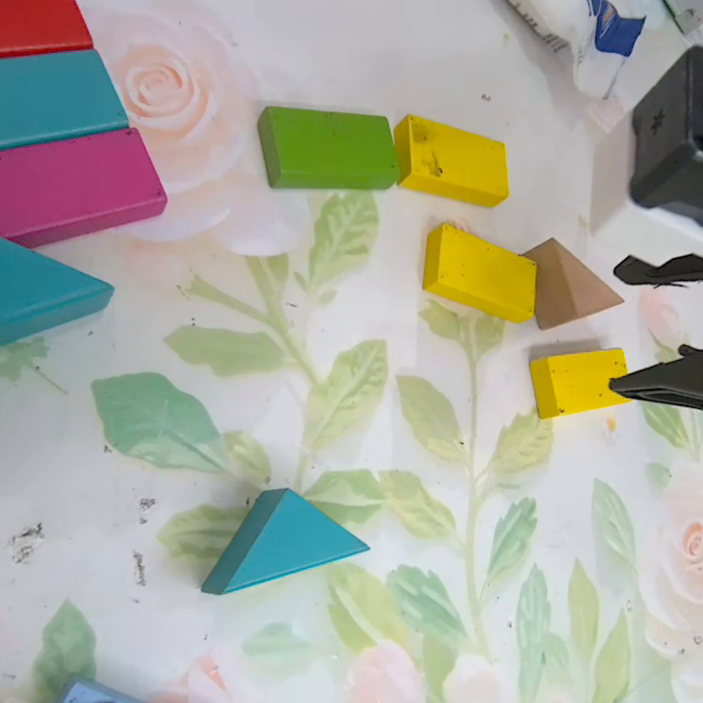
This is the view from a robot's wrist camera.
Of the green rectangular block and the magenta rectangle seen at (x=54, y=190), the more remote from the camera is the green rectangular block.
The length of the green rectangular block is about 6cm.
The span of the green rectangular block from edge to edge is 3cm.
